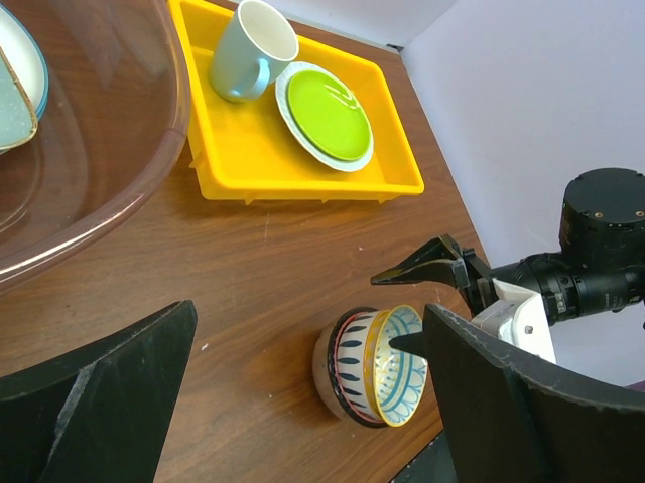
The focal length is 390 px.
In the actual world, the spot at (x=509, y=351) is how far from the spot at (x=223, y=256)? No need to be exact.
About 15 inches
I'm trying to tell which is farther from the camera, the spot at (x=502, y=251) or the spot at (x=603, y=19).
The spot at (x=502, y=251)
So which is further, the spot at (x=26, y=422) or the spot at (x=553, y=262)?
The spot at (x=553, y=262)
